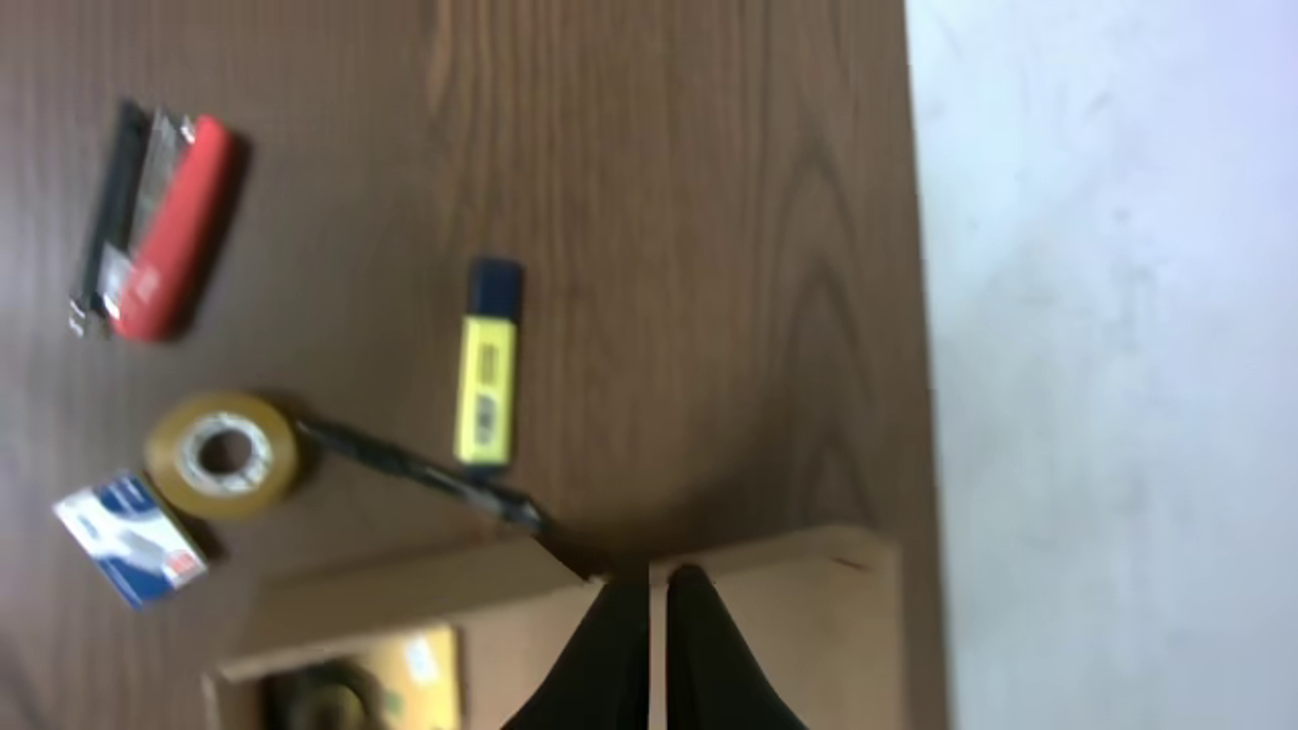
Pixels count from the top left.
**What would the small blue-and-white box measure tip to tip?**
5.5 centimeters

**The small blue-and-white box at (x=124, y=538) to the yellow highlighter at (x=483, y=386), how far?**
16.5 centimeters

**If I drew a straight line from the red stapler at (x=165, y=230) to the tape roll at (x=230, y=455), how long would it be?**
10.3 centimeters

